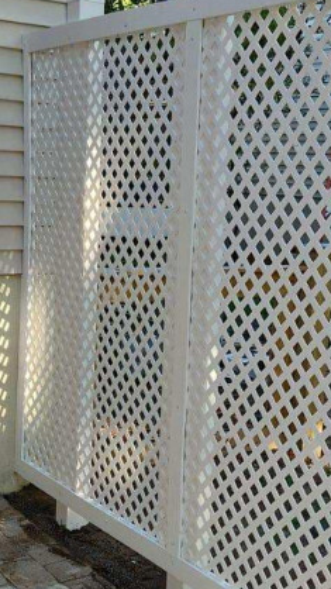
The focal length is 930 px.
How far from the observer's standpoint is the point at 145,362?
330 cm

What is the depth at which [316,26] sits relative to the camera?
2464 mm

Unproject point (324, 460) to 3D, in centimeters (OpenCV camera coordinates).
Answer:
(43, 45, 250)

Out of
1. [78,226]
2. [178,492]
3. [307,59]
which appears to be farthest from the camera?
[78,226]

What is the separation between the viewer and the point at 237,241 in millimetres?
2819

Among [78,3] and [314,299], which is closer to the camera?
[314,299]

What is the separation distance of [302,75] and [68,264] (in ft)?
5.08

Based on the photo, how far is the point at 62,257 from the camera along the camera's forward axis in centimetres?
383

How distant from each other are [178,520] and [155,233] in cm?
98

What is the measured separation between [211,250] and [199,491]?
2.54ft

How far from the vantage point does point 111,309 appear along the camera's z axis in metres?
3.54

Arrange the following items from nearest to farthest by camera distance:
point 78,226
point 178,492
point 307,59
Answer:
point 307,59 → point 178,492 → point 78,226

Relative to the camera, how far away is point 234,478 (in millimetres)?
2849

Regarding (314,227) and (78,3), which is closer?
(314,227)

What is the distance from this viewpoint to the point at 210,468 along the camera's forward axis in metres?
2.94

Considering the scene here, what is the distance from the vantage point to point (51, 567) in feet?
11.4

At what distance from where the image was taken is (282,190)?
261 cm

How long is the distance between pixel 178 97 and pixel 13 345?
167cm

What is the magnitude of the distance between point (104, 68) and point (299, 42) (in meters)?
1.16

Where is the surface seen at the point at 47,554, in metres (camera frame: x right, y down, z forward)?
(-0.46, 1.01, 3.61)

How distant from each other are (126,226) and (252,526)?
4.01 ft

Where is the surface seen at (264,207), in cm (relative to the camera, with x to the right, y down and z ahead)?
(28, -25, 268)

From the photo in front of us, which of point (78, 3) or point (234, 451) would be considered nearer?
point (234, 451)
